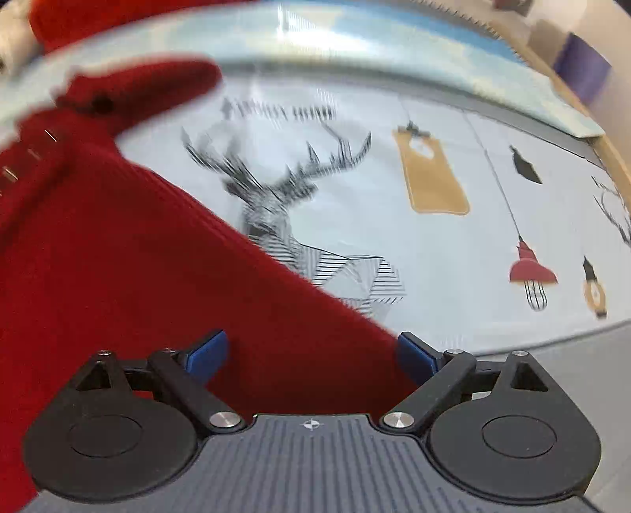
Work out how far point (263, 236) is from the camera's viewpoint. ~22.3 cm
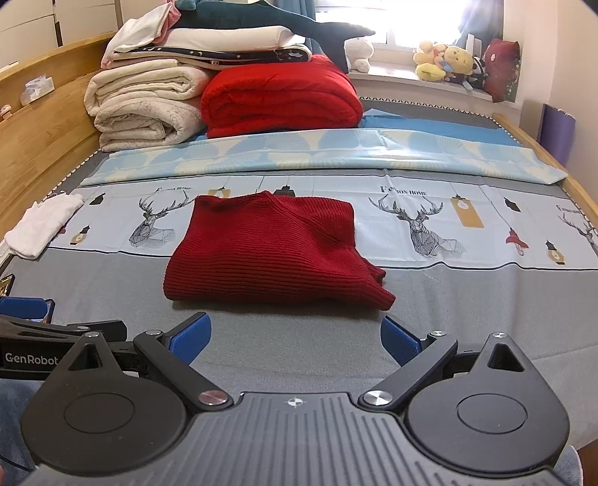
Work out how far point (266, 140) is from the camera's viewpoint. ~89.0 cm
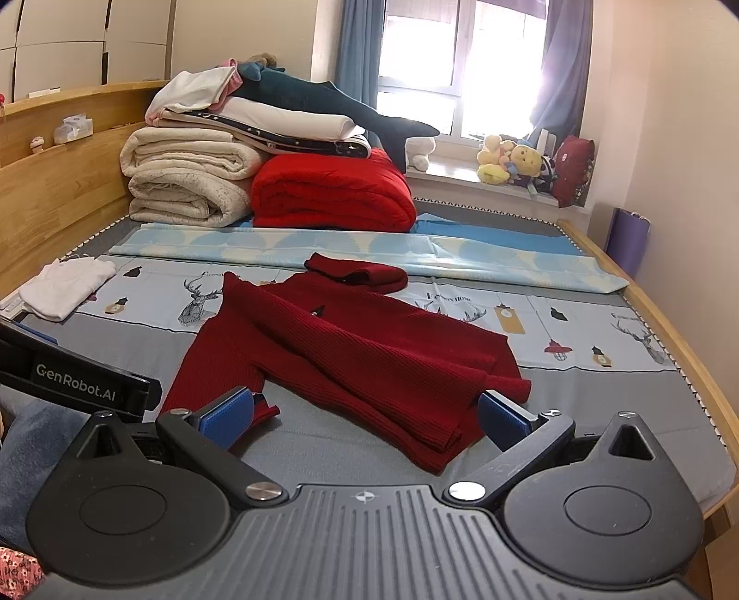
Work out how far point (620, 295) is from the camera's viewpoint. ~98.1 cm
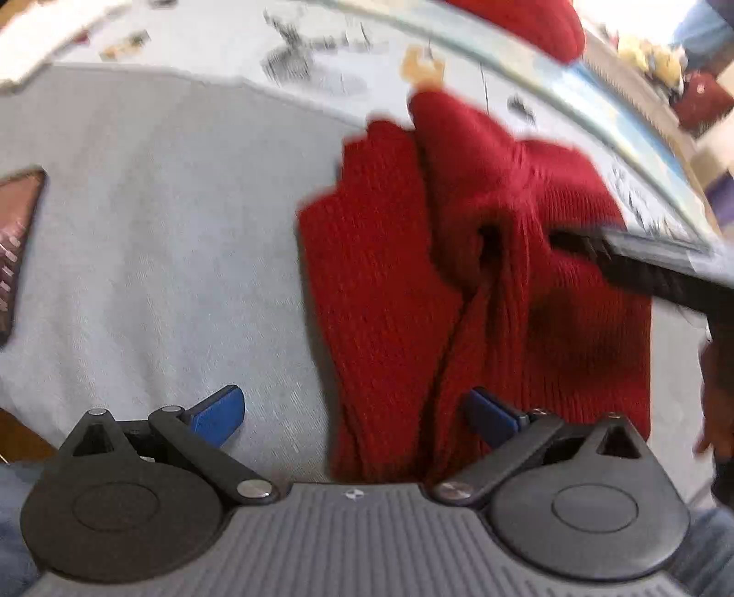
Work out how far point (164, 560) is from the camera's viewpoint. ~3.5 cm
